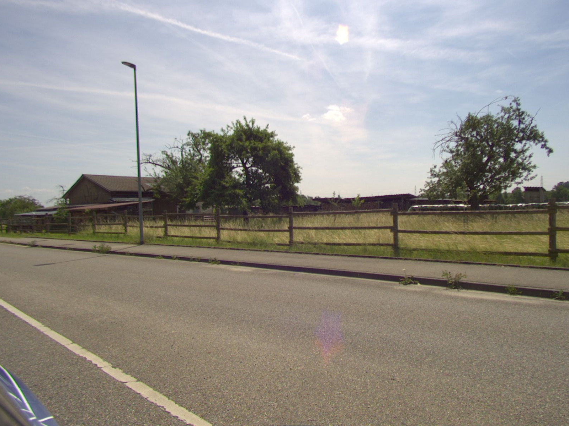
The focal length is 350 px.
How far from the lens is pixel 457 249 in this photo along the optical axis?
931 centimetres

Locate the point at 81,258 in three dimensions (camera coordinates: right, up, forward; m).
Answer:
(-7.56, -1.66, 13.53)

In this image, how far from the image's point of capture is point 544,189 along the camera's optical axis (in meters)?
26.4

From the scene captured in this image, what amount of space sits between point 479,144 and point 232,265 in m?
21.2

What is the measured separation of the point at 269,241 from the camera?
13.4 m

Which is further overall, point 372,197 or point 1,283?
point 372,197

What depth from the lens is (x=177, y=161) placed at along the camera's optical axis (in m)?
35.3

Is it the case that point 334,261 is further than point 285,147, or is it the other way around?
point 285,147

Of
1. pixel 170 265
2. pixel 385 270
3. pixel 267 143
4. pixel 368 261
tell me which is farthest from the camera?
pixel 267 143

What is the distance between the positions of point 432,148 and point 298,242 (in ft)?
62.8

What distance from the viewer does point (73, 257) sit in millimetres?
14175

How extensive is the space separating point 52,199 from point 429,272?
71.1 metres

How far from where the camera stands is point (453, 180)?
22.8 metres

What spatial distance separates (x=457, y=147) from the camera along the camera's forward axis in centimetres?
2387

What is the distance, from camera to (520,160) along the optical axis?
24390 millimetres

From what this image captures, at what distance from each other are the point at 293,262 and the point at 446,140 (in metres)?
19.0

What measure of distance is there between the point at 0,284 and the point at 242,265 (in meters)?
5.74

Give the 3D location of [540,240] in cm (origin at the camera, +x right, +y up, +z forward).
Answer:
(752, -79, 1013)

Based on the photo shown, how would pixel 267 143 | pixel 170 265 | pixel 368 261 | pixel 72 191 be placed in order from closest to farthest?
pixel 368 261
pixel 170 265
pixel 267 143
pixel 72 191

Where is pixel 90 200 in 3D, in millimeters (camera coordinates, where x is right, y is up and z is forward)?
(-24671, 1548, 46167)

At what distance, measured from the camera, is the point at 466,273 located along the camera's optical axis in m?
6.88

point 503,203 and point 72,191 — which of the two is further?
point 72,191

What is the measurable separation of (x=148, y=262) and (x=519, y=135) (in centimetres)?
2329
